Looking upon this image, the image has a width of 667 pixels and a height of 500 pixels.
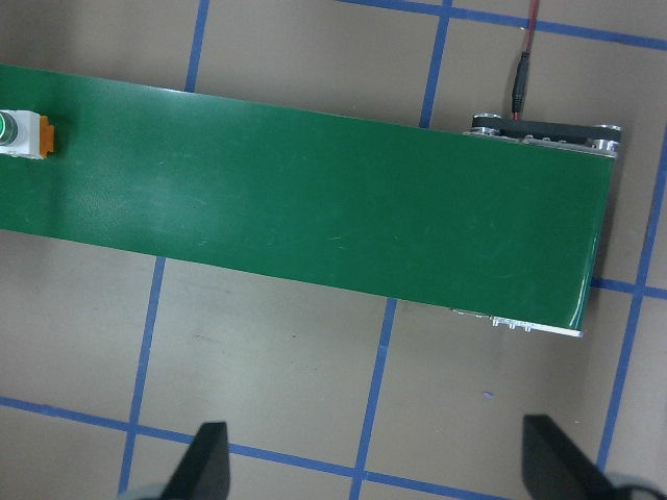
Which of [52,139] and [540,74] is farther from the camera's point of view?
[540,74]

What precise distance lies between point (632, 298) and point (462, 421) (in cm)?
21.0

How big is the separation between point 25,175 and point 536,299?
469 mm

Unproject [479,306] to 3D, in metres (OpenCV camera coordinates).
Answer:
(0.123, 0.050, 0.417)

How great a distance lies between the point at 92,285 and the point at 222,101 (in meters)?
0.247

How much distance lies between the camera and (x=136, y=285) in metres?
0.508

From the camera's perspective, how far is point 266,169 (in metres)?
0.426

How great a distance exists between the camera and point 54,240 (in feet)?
1.678

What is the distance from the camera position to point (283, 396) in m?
0.504

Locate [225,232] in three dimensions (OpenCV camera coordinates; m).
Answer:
(-0.100, -0.015, 0.429)

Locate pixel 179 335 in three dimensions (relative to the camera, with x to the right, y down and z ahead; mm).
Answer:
(-166, 91, 507)

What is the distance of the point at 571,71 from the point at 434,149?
0.596 feet

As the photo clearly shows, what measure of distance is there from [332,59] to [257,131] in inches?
4.94

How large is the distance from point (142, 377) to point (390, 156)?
0.346 m

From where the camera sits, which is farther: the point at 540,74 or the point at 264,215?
the point at 540,74

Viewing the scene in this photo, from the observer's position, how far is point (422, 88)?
1.583ft

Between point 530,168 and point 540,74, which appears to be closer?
point 530,168

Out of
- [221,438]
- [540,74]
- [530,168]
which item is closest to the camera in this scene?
[221,438]

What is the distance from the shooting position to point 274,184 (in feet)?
1.397

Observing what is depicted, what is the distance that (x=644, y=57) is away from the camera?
1.539 ft

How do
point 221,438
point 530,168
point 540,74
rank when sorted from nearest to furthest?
1. point 221,438
2. point 530,168
3. point 540,74

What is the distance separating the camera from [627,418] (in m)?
0.485

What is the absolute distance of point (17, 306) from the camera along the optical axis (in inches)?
20.32
